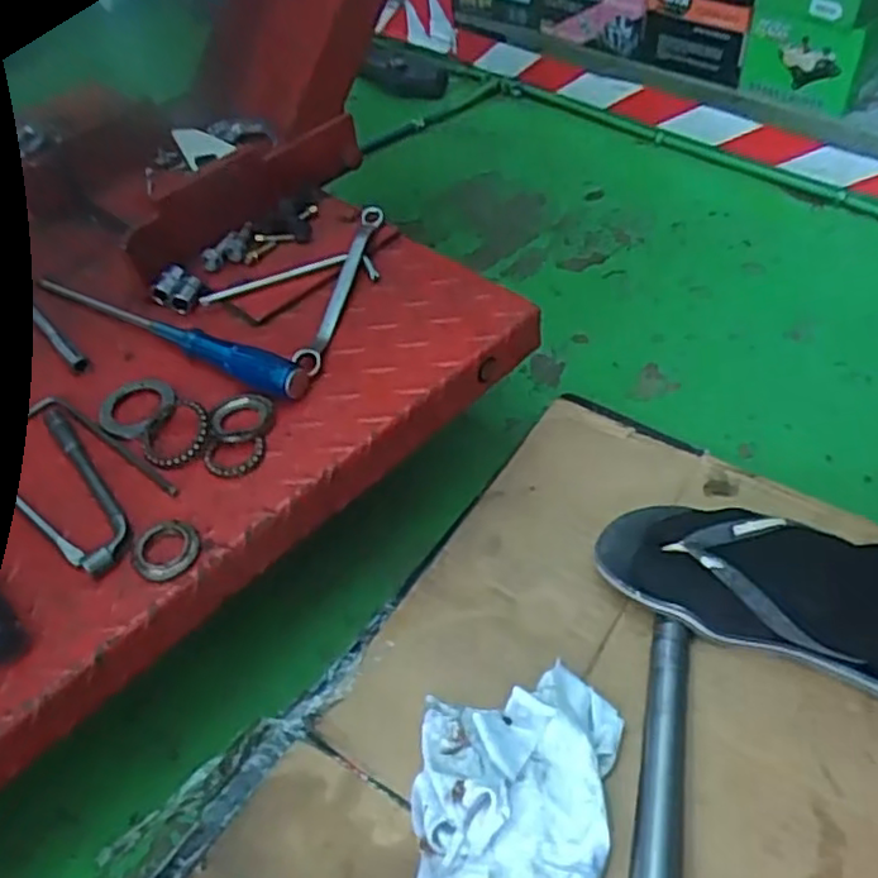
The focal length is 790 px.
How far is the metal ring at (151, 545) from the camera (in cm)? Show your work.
Endpoints: (131, 552), (201, 551)
Physical size ≈ 4.1 cm
Apparent size = √((201 - 131)² + (552 - 551)²) = 70 px
Depth = focal length × physical size / apparent size = 790 × 4.1 / 70 = 46.3 cm
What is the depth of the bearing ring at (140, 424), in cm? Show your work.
Endpoints: (106, 431), (168, 384)
Physical size ≈ 5.4 cm
Apparent size = √((168 - 106)² + (431 - 384)²) = 78 px
Depth = focal length × physical size / apparent size = 790 × 5.4 / 78 = 54.7 cm
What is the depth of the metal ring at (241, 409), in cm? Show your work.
Endpoints: (209, 418), (275, 418)
Physical size ≈ 4.4 cm
Apparent size = 275 - 209 = 66 px
Depth = focal length × physical size / apparent size = 790 × 4.4 / 66 = 52.7 cm
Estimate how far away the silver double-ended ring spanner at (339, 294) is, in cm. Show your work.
Endpoints: (384, 215), (307, 376)
Physical size ≈ 13.9 cm
Apparent size = √((384 - 307)² + (376 - 215)²) = 178 px
Depth = focal length × physical size / apparent size = 790 × 13.9 / 178 = 61.7 cm
